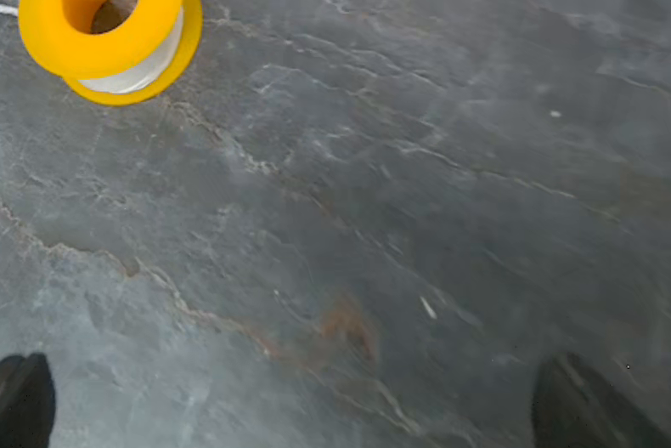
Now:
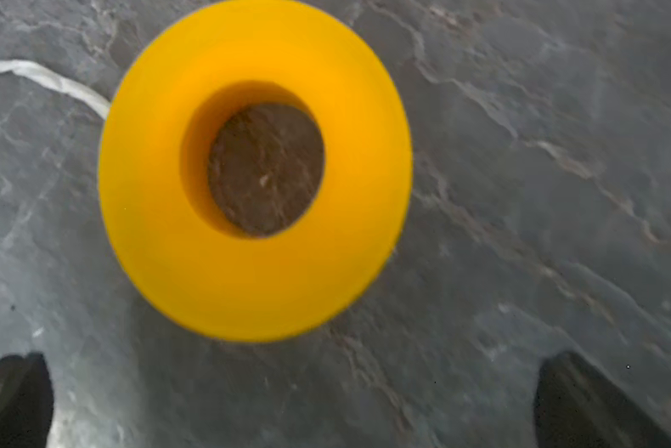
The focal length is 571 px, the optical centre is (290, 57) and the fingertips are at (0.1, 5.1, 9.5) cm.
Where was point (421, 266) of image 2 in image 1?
[218, 56]
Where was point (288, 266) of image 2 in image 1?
[128, 37]
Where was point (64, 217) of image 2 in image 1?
[8, 81]
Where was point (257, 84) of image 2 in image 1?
out of view
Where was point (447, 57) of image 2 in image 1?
out of view
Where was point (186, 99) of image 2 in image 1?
out of view
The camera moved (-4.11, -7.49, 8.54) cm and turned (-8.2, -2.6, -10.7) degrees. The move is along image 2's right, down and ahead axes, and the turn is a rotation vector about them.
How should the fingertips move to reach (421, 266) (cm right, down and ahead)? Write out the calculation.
Same point in image 1: (218, 56)
Lens distortion: small
Without the rotation = (218, 56) rotated by (8.2, 2.6, 10.7) degrees = (252, -37)
Disparity in y = -37 − 266 = -303 px
Pixels from centre = -37 − 57 = -94 px
Depth = (focal length × move down − pixels from centre × move ahead) / disparity = (571 × (-7.49) − (-94) × 8.54) / (-303) = (-4276.79 − (-802.76)) / (-303) = -3474.03 / (-303) = 11.5 cm
Right of the camera ≈ 2.6 cm
Down from the camera ≈ 3.9 cm
From the fingertips = (right, down, depth) − fingertips = (2.6, 3.9, 11.5) − (0.1, 5.1, 9.5) = (2.5, -1.2, 2.0) cm
If I closed now, would that point be between the fingertips? no
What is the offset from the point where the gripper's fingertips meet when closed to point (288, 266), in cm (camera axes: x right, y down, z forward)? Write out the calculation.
Same point in image 1: (128, 37)
Lens distortion: small
Without the rotation = (128, 37) rotated by (8.2, 2.6, 10.7) degrees = (167, -72)
Disparity in y = -72 − 266 = -338 px
Pixels from centre = -72 − 57 = -129 px
Depth = (focal length × move down − pixels from centre × move ahead) / disparity = (571 × (-7.49) − (-129) × 8.54) / (-338) = (-4276.79 − (-1101.66)) / (-338) = -3175.13 / (-338) = 9.4 cm
Right of the camera ≈ 0.0 cm
Down from the camera ≈ 3.2 cm
From the fingertips = (right, down, depth) − fingertips = (0.0, 3.2, 9.4) − (0.1, 5.1, 9.5) = (-0.1, -1.9, -0.1) cm
If I closed now, would that point be between the fingertips? maybe
